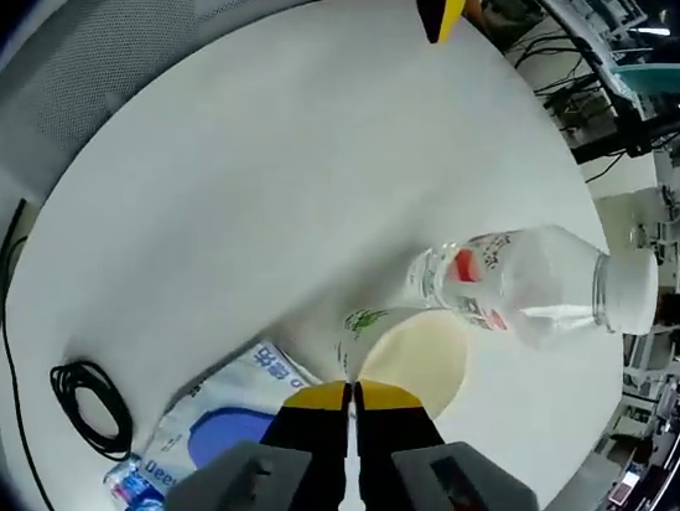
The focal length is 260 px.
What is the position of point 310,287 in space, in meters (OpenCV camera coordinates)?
(-0.022, 0.023, 0.190)

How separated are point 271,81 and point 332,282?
186mm

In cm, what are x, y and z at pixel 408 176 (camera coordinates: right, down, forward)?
(5.8, -6.7, 21.0)

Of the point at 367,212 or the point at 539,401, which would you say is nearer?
the point at 367,212

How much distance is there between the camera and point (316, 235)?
0.633ft

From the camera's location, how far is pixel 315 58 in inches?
7.90

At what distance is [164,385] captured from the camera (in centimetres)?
16.1

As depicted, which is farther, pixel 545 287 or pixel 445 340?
pixel 445 340

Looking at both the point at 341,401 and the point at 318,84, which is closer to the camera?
the point at 341,401

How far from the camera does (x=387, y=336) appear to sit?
0.115 meters

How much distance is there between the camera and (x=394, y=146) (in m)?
0.210

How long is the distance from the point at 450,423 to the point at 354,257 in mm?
197

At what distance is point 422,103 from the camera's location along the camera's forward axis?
219 millimetres

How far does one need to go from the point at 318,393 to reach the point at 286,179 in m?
0.153

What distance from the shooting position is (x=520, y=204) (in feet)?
0.780

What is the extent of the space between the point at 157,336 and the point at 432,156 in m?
0.282

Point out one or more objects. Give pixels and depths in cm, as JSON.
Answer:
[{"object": "bottle", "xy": [531, 284], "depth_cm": 8.5}, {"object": "cup", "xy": [420, 352], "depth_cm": 11.9}, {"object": "packet", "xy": [216, 439], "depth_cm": 15.3}]

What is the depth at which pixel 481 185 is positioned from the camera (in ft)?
0.743
